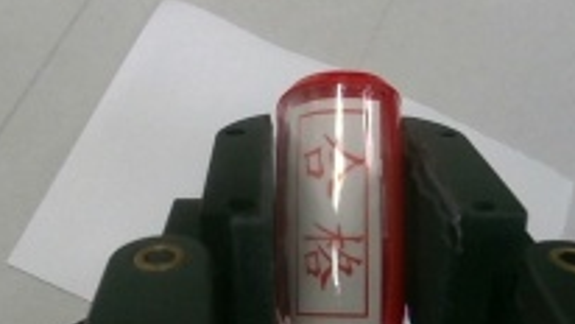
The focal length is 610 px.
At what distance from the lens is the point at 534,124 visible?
212 millimetres

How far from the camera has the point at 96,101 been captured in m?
0.20

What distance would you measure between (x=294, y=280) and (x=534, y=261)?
1.55 inches

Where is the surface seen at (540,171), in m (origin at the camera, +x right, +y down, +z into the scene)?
(0.086, 0.004, 0.205)

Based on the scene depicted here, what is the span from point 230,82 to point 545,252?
0.14 meters

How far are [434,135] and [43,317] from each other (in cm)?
12.4

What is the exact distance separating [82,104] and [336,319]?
12.9 cm

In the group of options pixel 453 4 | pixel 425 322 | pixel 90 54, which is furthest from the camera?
pixel 453 4

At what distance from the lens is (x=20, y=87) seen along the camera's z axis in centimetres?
19.5

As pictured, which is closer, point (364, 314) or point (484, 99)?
point (364, 314)

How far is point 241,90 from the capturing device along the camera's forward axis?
20.2cm

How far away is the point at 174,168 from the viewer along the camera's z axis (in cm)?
19.0

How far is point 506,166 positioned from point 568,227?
0.094 ft

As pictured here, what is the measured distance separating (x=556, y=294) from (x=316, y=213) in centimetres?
4.2

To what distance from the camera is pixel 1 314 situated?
0.17 metres

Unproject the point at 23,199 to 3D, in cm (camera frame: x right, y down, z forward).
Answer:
(-7.9, 1.2, 18.2)

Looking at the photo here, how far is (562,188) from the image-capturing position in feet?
0.67

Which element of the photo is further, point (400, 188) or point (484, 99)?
point (484, 99)

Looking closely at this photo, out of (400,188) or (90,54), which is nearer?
(400,188)

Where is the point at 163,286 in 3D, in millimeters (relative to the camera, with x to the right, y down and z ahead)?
(-15, 15, 73)

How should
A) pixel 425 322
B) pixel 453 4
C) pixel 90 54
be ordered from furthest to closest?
pixel 453 4 > pixel 90 54 > pixel 425 322

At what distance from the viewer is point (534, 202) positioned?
0.20m

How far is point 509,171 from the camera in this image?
0.20m
